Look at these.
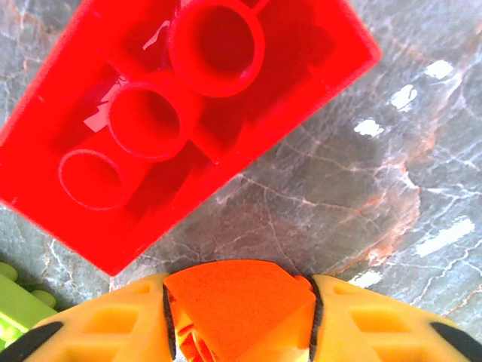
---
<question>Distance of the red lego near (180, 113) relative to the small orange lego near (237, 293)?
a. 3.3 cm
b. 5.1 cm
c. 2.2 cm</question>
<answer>b</answer>
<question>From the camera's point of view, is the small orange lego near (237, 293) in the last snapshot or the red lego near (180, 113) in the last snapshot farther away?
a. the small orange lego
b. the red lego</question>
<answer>a</answer>
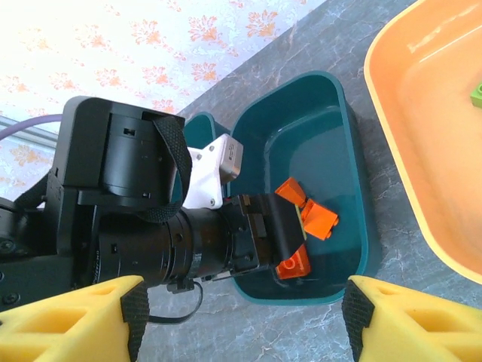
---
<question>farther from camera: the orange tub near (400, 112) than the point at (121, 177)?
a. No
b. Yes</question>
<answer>b</answer>
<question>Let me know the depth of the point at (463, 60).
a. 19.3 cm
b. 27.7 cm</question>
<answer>b</answer>
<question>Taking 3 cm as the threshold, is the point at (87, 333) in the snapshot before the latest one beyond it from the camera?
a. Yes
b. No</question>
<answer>a</answer>
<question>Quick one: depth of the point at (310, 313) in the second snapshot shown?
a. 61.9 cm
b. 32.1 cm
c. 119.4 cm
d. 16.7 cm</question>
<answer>b</answer>
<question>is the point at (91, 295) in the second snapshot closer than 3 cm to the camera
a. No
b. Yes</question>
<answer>a</answer>
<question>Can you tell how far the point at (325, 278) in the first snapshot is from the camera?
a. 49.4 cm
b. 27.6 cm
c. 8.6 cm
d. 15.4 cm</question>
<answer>c</answer>
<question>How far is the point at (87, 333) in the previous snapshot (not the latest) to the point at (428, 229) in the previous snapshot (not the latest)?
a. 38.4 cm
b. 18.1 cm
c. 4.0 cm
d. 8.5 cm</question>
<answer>d</answer>
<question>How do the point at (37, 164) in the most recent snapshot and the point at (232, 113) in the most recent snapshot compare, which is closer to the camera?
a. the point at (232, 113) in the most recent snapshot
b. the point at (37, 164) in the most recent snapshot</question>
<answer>a</answer>
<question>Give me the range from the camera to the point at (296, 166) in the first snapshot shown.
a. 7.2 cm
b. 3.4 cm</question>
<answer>a</answer>
